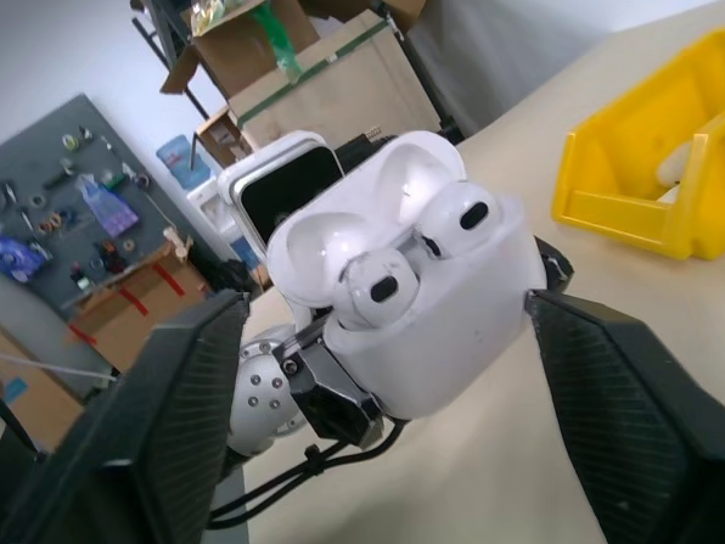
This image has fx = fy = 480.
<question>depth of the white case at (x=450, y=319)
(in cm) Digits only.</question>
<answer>10.8</answer>
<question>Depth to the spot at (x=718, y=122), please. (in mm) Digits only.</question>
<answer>252</answer>
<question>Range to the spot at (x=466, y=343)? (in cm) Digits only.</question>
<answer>11.3</answer>
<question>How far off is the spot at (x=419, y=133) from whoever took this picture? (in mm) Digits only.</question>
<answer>116</answer>
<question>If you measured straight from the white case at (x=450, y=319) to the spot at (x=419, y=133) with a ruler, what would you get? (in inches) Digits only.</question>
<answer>1.8</answer>
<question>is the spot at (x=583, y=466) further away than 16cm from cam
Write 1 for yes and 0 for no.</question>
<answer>0</answer>
